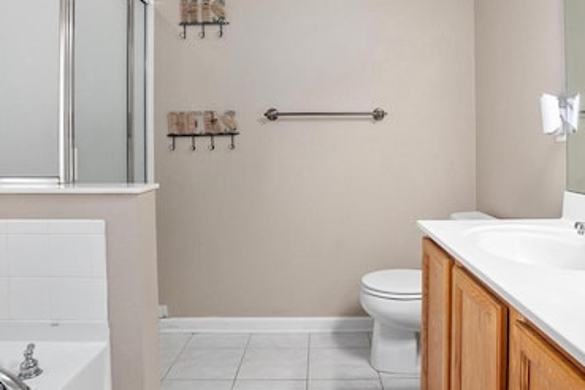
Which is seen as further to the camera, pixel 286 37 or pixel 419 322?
pixel 286 37

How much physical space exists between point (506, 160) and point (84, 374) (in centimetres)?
200

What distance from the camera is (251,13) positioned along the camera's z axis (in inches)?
97.6

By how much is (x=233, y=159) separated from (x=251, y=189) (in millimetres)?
210

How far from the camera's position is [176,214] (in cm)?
266

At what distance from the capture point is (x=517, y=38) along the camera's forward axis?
1.87 m

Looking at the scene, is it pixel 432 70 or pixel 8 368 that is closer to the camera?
pixel 8 368

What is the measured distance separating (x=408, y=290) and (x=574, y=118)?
3.32 ft

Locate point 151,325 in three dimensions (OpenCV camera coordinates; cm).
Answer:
(-54, 49, 177)

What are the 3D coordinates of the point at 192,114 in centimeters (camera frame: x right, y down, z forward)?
(-59, -49, 255)

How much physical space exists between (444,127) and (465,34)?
0.58 metres

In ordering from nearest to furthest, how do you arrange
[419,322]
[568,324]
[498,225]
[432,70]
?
[568,324], [498,225], [419,322], [432,70]

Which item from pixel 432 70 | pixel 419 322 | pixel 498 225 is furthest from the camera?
pixel 432 70

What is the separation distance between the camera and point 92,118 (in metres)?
2.08

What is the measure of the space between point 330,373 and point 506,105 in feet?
5.22

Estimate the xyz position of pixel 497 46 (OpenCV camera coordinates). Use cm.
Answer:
(108, -78, 211)

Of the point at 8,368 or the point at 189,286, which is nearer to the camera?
the point at 8,368

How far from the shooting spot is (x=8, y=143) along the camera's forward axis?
181 cm

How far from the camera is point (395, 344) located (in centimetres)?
217

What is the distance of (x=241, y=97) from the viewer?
2543 millimetres

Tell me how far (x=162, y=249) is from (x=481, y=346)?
81.5 inches

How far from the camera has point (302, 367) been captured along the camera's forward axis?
7.52 feet

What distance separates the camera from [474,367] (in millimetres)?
1077
